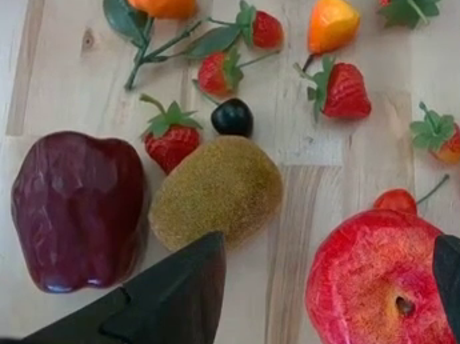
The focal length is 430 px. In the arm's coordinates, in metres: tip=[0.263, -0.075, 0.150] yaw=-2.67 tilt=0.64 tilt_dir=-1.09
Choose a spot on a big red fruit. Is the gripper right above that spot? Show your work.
Big red fruit: at (382, 286)
Spot straight below the gripper: (317, 274)
Error right in the picture ≈ 0.027 m
Error up in the picture ≈ -0.006 m
Picture right, in the arm's axes = (cos(yaw), sin(yaw)) = (cos(-2.67), sin(-2.67)) = (-0.891, -0.454)
Picture up, in the arm's axes = (-sin(yaw), cos(yaw)) = (0.454, -0.891)
Move = error right · picture right + error up · picture up = 0.027 · (-0.891, -0.454) + (-0.006) · (0.454, -0.891) = (-0.027, -0.007) m
Goal = tip + move = (0.263, -0.075) + (-0.027, -0.007) = (0.236, -0.082) m
Length of the move = √((-0.027)² + (-0.007)²) = 0.028 m
Lined up (within 0.02 m)? 0.028 ≥ 0.02, so no
